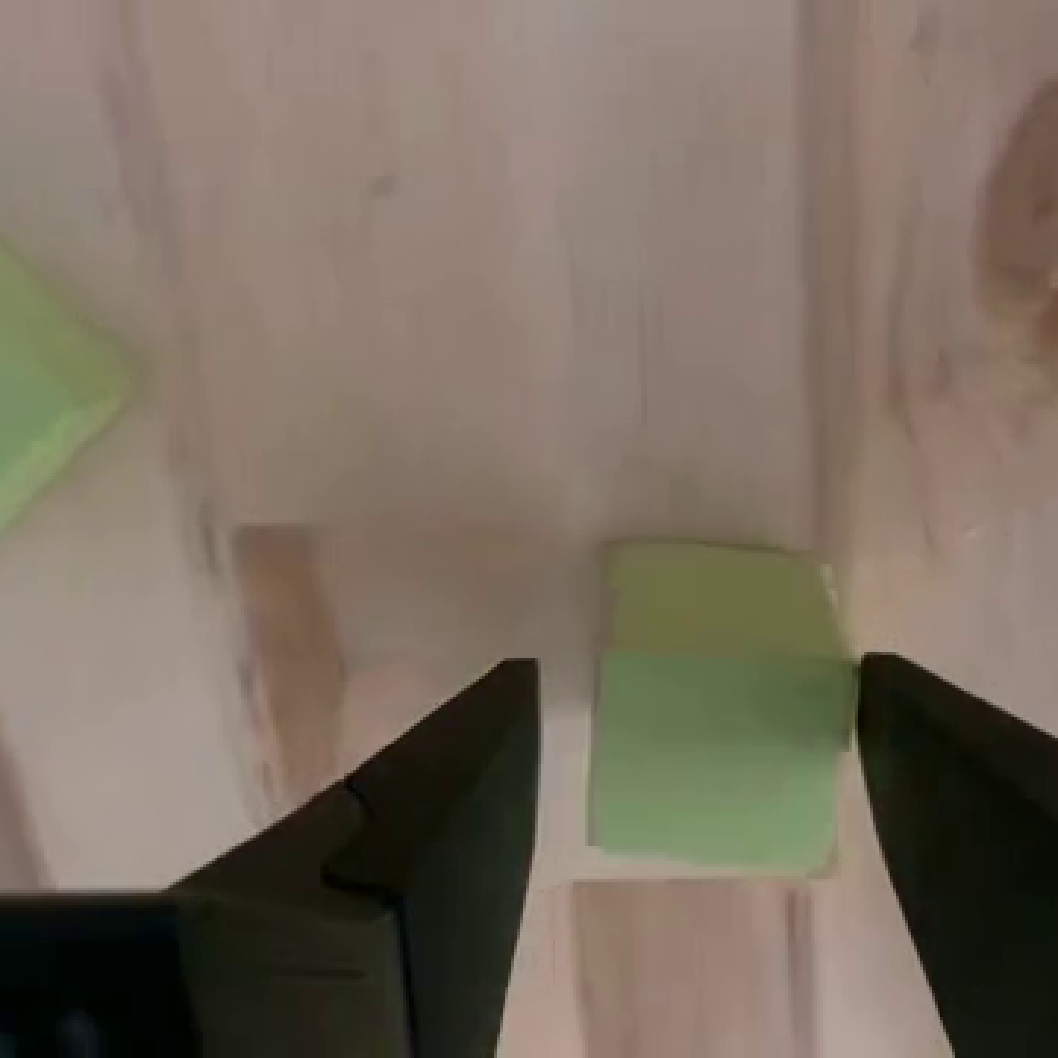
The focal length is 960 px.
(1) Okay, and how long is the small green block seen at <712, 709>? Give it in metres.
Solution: Looks like 0.043m.
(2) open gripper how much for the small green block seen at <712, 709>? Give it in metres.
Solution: Around 0.029m across.
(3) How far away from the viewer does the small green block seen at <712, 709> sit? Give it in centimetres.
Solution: That's 10.6cm.
